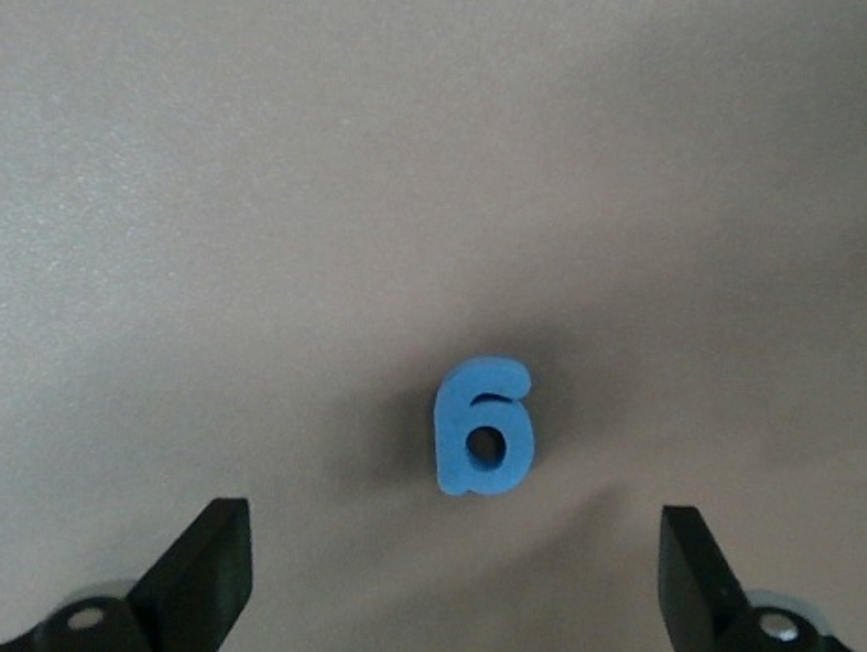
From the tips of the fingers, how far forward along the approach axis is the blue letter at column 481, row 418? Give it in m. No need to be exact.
Roughly 0.01 m.
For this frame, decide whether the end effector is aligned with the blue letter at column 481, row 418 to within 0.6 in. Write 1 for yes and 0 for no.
0
